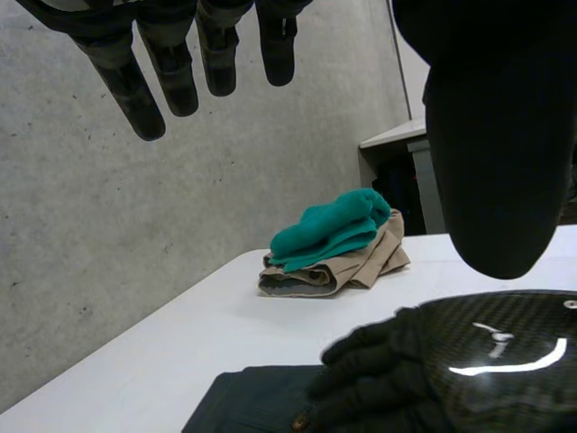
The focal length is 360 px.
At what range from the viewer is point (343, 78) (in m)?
1.679

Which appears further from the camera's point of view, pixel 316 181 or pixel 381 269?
pixel 316 181

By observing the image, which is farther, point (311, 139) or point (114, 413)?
point (311, 139)

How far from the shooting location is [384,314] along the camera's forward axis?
1.569 ft

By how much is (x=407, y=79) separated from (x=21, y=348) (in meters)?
2.539

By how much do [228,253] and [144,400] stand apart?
0.514 metres

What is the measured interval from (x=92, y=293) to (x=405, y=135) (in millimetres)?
1431

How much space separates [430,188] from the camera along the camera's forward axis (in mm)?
1583

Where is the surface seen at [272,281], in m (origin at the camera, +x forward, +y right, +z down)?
(0.645, -0.030, 0.113)

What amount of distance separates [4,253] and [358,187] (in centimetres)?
141.6

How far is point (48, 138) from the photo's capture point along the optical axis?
1.988ft

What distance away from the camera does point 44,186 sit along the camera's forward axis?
0.593 metres

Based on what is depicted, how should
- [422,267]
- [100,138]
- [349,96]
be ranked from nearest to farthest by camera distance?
[422,267]
[100,138]
[349,96]

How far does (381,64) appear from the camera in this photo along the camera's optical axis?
86.34 inches

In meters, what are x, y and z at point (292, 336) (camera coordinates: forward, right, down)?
(0.492, 0.004, 0.162)

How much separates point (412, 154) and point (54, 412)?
1519 millimetres

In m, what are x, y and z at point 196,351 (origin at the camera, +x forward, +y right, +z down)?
(0.524, -0.137, 0.196)

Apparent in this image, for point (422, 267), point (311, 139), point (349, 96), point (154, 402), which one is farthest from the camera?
point (349, 96)

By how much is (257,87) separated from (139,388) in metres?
0.917

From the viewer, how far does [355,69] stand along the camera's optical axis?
5.968ft

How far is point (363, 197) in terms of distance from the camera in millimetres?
569

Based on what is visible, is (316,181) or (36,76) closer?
(36,76)

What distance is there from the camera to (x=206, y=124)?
917 millimetres
